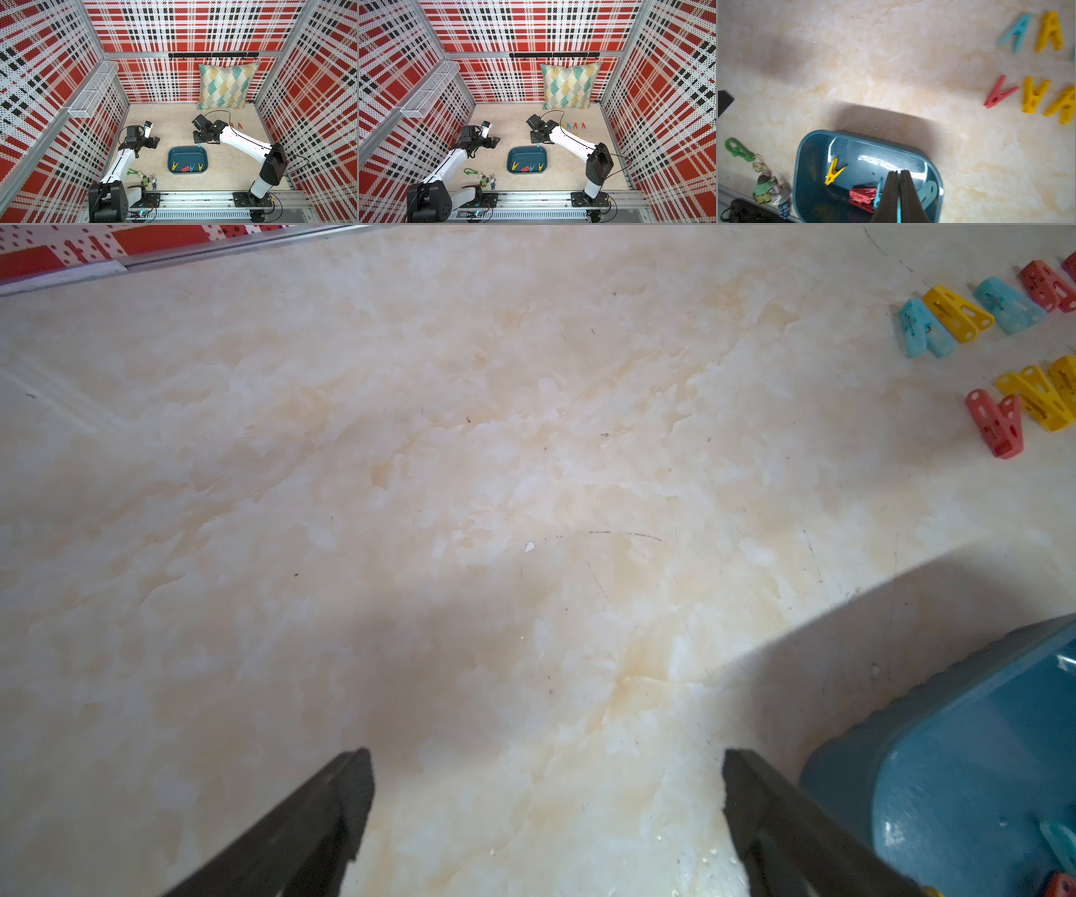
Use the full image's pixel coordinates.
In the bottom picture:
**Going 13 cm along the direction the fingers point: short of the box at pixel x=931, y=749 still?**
no

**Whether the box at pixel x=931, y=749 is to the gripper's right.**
yes

